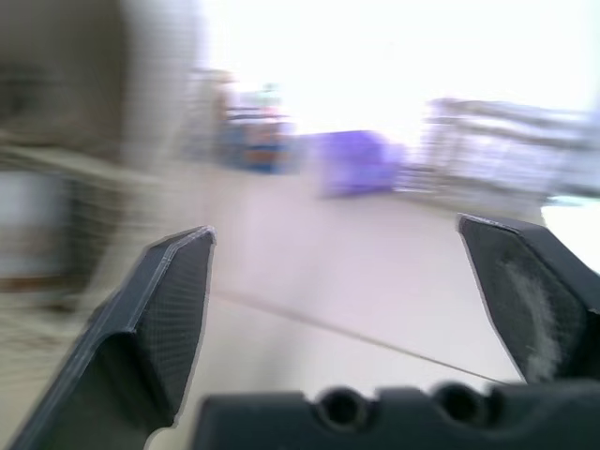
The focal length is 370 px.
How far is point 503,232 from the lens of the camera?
79mm

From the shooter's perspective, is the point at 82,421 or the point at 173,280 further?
the point at 173,280

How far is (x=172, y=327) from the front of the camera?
2.77 inches

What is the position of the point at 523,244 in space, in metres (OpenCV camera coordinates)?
(0.043, 0.003, 0.072)

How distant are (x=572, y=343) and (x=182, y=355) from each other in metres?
0.07

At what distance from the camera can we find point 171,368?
69mm

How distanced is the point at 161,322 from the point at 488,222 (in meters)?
0.08

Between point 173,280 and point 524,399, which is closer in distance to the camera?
point 524,399

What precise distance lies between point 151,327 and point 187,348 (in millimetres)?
17

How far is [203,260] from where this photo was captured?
0.313 feet

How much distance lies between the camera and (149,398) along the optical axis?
0.219ft

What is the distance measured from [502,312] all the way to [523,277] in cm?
1.2

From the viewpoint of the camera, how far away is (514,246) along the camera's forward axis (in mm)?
75

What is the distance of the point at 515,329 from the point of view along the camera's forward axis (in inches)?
2.97

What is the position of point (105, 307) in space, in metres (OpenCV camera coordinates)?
(-0.035, 0.014, 0.063)

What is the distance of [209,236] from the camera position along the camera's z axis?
0.339 feet

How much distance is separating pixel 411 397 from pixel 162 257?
53mm

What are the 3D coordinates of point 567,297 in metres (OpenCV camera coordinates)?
(0.043, 0.012, 0.060)

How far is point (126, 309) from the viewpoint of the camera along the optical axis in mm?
61
